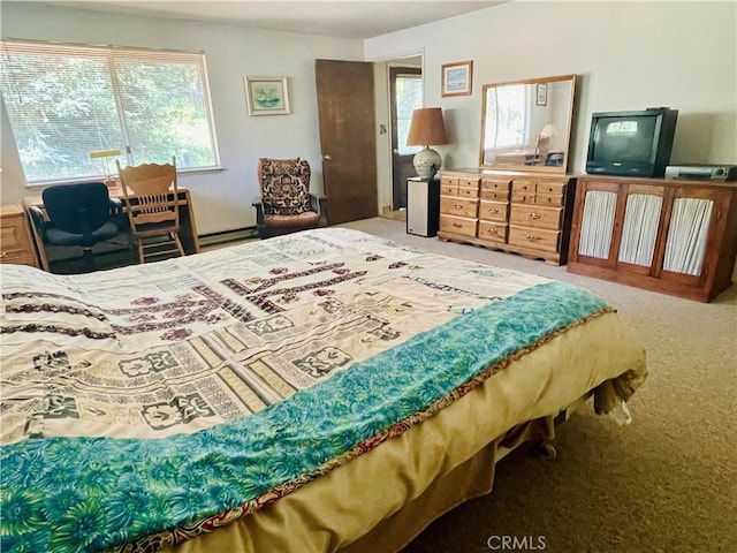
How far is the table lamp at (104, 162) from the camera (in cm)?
405.9
